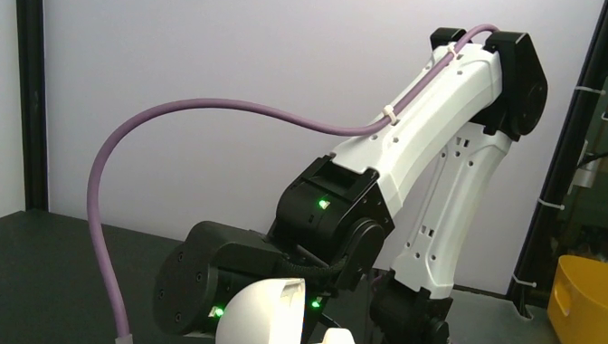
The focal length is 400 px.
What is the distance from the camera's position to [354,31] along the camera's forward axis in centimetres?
67.7

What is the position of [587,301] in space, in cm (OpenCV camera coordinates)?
(41.4, 18.9, 53.3)

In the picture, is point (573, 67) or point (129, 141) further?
point (129, 141)

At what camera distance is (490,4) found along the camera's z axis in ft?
2.067

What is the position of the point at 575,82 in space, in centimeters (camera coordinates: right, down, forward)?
(45.7, -15.0, 63.1)

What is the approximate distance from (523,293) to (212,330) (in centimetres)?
68.1

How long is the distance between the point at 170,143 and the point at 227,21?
25.3cm

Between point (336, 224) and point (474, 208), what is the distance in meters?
0.216

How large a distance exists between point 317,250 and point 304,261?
12 mm

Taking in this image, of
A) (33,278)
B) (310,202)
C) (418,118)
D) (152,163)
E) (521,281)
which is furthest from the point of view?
(152,163)

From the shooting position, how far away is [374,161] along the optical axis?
0.301 meters

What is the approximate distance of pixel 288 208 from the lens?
305 mm

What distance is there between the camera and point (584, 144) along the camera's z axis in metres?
0.637

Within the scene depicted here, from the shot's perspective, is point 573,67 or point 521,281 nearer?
point 573,67

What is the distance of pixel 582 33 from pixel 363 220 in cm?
59.1

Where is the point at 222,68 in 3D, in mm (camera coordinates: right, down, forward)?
(-147, -187, 733)

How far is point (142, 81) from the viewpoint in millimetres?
767

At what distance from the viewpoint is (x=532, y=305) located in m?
0.712

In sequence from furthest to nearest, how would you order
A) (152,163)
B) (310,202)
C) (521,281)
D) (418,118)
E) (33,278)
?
(152,163)
(521,281)
(33,278)
(418,118)
(310,202)

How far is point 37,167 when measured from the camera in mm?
838

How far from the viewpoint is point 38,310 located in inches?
21.30

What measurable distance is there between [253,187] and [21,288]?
0.384 meters

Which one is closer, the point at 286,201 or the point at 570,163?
the point at 286,201
